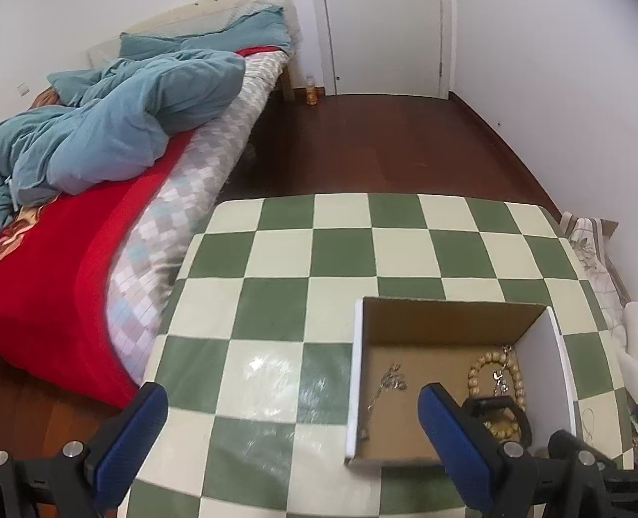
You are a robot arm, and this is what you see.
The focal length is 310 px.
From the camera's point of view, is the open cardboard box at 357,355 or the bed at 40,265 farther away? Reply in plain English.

From the camera's viewpoint, the farther of the bed at 40,265 and the open cardboard box at 357,355 is the bed.

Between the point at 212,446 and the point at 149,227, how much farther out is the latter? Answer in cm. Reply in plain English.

The distance from the camera to the point at 149,227 exceeds that to the point at 212,446 by 18.3 cm.

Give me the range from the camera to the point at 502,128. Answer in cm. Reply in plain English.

The depth of the point at 502,128 is 136.2 cm.

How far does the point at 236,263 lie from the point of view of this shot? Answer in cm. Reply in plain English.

From the lens, the point at 236,263 is about 36.5 cm away.

